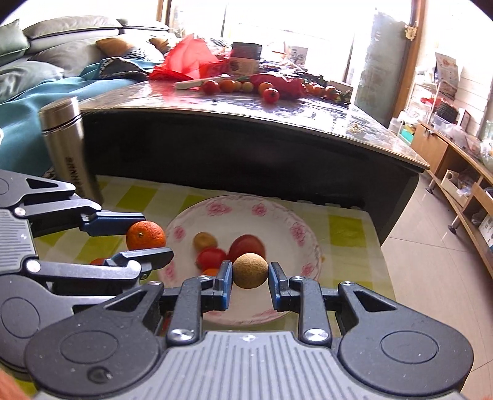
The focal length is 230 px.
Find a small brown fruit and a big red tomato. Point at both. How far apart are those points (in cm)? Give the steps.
Small brown fruit: pixel (204, 241), depth: about 25.4 cm
Big red tomato: pixel (246, 243), depth: about 23.4 cm
Difference in the image plane: about 4.8 cm
Depth difference = 25.4 - 23.4 = 2.0 cm
Distance = sqrt(difference in the image plane^2 + depth difference^2) = sqrt(4.8^2 + 2.0^2) = 5.2 cm
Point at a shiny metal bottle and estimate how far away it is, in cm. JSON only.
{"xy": [69, 148], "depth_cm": 22.9}
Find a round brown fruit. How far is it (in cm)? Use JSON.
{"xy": [250, 271], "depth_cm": 13.2}
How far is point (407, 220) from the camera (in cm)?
90.4
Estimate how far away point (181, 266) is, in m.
0.244
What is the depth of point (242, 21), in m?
1.830
